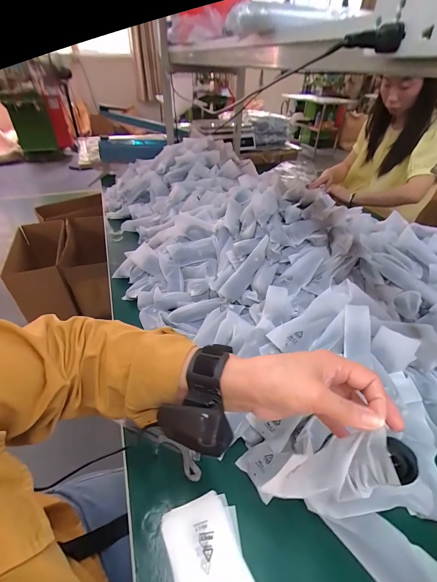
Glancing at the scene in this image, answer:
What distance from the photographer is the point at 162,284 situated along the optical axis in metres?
0.679

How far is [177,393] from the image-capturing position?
0.272m

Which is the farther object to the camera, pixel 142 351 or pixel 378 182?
pixel 378 182

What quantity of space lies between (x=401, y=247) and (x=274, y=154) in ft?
3.550

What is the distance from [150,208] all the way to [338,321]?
0.794 meters

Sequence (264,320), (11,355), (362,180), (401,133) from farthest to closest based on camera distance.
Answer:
1. (362,180)
2. (401,133)
3. (264,320)
4. (11,355)

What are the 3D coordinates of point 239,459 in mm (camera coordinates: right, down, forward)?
(29, 239, 395)

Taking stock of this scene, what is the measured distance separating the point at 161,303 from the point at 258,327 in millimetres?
231

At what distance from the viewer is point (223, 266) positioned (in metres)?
0.600

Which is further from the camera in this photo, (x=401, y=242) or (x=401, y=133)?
(x=401, y=133)

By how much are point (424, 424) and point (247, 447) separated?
258mm

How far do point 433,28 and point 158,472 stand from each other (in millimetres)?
541

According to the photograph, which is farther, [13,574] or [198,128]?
[198,128]

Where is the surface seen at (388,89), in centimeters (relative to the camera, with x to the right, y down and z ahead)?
(57.5, -67.8, 93.9)

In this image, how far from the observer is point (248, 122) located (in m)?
1.445

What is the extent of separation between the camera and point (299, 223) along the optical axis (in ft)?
2.060

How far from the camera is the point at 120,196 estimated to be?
42.28 inches

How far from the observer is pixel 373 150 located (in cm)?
115.1

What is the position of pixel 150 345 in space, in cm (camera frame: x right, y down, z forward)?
(-6.7, 5.4, 27.6)

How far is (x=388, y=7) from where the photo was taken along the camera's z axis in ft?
0.777

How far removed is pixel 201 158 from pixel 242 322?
69.6 centimetres

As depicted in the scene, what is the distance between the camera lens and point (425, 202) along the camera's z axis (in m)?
1.116

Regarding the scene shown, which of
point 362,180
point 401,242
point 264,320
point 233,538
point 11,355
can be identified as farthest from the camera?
point 362,180
